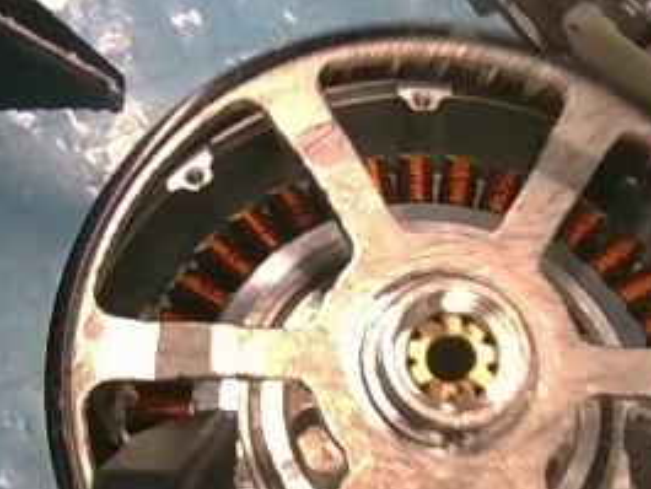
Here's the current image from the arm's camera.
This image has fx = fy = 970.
Prompt: What's the camera's distance to pixel column 190, row 175? Round it.
Response: 0.13m

Prompt: Work out how far the spoked rotor at pixel column 438, row 369 is from the camera's viewpoint. Round it. If something is missing from the image, reply 'N/A'.
Response: 0.12m

Prompt: Compute the depth of pixel column 180, row 11 in camera coordinates. Round it.
Response: 0.19m

